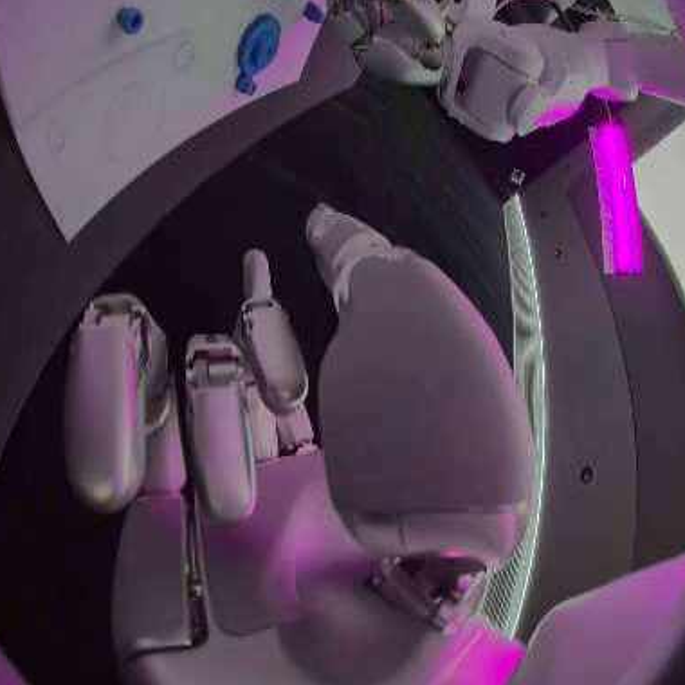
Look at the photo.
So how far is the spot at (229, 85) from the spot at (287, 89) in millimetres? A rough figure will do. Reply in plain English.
Around 180 millimeters, point to point.
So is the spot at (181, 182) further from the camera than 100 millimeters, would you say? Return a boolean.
true
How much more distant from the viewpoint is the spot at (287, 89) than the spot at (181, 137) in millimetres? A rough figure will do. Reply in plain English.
Roughly 137 millimeters.
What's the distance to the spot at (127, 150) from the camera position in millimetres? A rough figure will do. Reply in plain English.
Approximately 128 millimeters.
